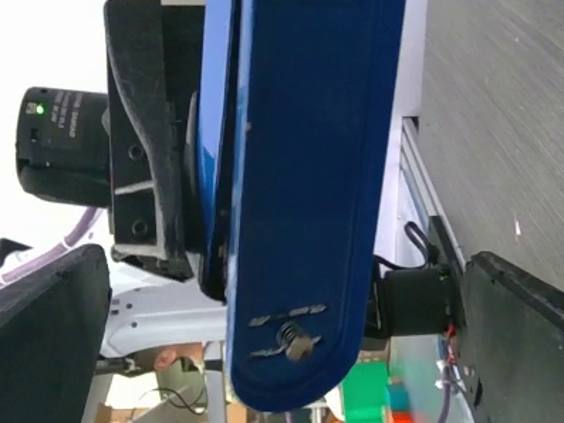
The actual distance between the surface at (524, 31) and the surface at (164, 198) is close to 302 millimetres.
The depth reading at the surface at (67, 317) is 122 millimetres.
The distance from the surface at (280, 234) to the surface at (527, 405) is 56 millimetres.
